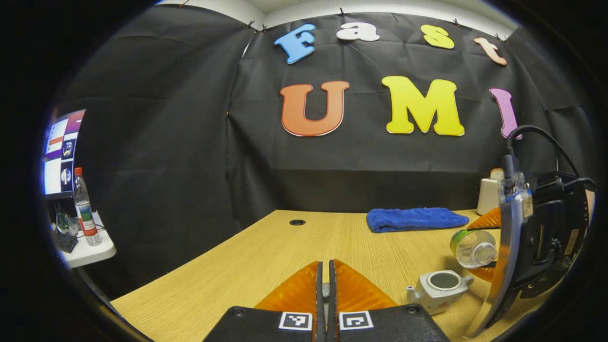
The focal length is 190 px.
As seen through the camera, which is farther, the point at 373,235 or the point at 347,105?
the point at 347,105

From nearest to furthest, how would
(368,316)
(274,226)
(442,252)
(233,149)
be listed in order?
(368,316) → (442,252) → (274,226) → (233,149)

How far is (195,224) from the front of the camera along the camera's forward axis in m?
0.63

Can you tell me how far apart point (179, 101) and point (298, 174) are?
0.62 meters

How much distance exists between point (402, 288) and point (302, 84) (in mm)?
893

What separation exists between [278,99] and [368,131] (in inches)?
17.62

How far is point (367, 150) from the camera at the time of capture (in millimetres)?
655

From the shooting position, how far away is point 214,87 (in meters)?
0.72

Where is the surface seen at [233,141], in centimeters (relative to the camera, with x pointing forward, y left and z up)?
(81.2, 33.0, 15.7)

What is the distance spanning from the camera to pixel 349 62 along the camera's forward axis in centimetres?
69.6

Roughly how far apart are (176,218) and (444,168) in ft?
3.42

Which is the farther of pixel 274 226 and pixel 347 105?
pixel 347 105

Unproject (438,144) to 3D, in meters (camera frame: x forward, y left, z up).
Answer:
(0.555, -0.504, 0.125)

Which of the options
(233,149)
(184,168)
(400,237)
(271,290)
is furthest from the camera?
(233,149)

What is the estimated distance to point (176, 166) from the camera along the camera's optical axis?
0.58 m

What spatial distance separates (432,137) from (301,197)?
58.7 centimetres

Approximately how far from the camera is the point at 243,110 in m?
0.80

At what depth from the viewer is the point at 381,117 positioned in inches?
25.35

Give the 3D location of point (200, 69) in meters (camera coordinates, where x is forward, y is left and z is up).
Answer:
(0.627, 0.495, 0.542)

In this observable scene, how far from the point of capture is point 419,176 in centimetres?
57.8

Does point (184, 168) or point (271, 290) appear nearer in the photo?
point (271, 290)

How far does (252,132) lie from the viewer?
0.79 meters

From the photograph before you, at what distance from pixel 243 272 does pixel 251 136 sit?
66.1 centimetres
